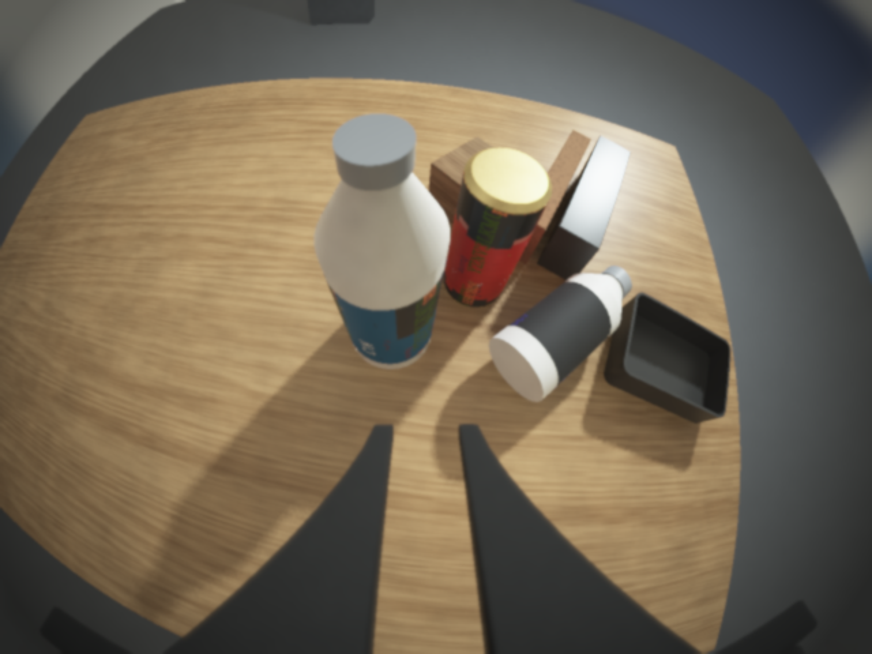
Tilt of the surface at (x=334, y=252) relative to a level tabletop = 62°
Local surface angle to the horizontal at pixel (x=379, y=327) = 90°
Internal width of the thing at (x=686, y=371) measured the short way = 3 inches
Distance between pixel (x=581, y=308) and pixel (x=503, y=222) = 4 inches
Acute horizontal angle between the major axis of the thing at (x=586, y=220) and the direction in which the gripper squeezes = 60°
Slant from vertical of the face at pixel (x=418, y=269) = 27°
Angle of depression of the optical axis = 69°
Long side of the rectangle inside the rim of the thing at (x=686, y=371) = 5 inches
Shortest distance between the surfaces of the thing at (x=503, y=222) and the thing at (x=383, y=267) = 1 inch
